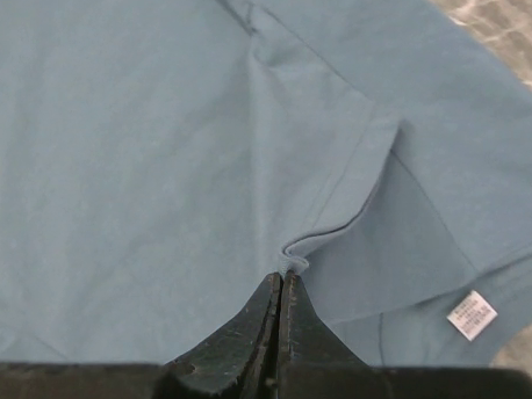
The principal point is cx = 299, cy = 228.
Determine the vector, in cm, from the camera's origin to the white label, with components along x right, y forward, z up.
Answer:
(11.1, 29.3, -5.6)
